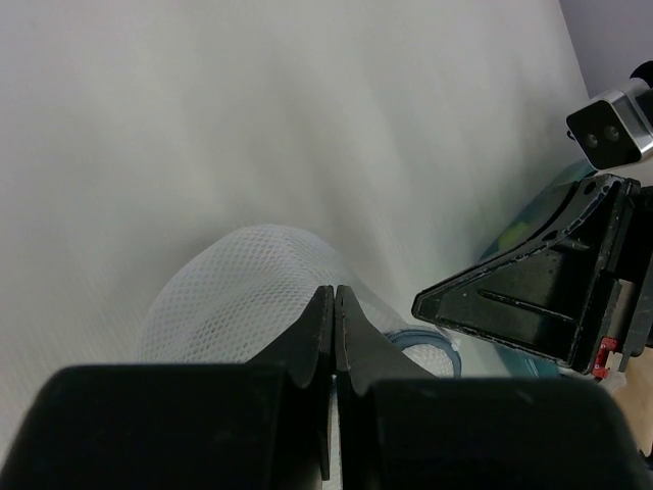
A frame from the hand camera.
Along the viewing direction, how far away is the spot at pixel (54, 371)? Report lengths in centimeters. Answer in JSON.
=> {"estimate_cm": 24.3}
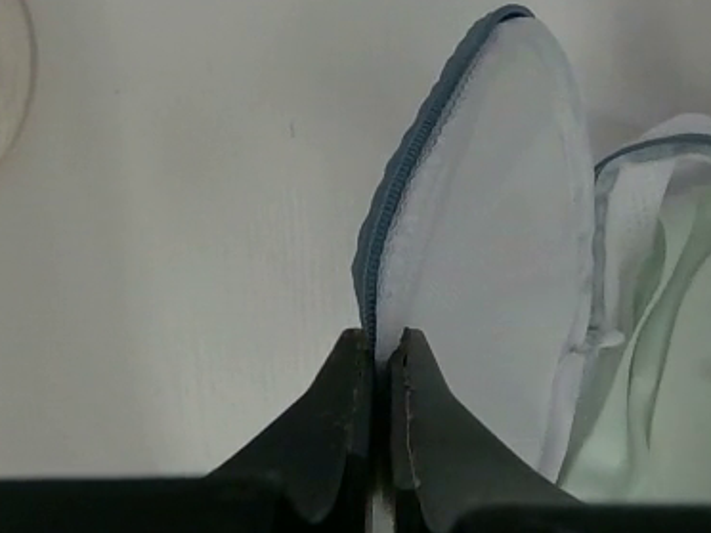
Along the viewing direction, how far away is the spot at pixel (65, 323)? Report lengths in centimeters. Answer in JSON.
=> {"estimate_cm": 37.8}
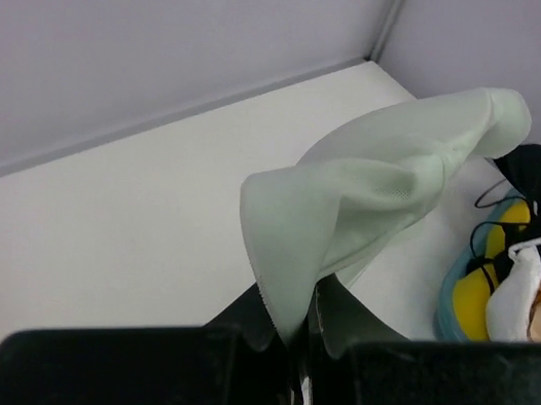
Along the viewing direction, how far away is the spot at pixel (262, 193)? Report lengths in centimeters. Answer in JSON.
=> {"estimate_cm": 10.1}
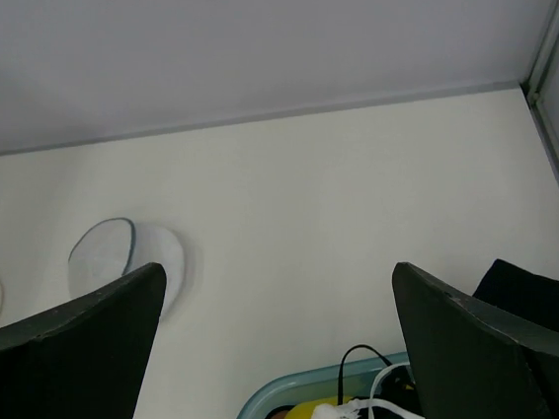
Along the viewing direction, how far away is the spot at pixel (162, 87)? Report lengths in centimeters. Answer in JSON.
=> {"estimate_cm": 71.5}
